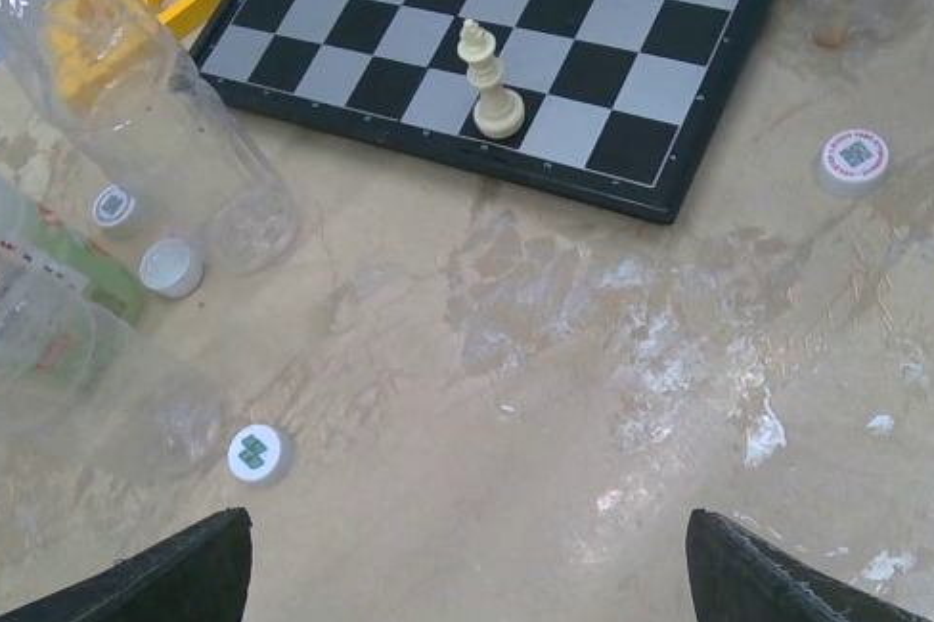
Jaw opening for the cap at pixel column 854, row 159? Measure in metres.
About 0.030 m across.
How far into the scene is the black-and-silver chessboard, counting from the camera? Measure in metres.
About 0.378 m from the camera.
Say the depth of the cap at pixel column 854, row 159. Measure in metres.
I'd say 0.340 m.
